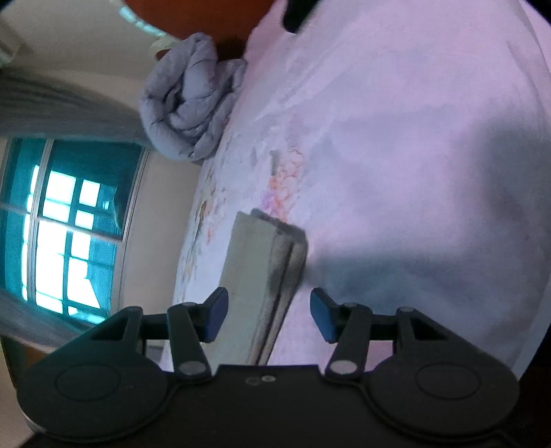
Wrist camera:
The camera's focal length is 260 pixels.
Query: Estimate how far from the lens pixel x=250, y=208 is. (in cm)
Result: 32.0
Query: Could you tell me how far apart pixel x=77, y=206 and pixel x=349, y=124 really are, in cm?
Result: 210.5
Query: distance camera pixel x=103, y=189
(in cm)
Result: 162.9
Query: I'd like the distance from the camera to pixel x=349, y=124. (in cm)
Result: 16.5
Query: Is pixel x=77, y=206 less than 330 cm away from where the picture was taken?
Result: yes
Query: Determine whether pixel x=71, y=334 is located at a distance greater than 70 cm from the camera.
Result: yes
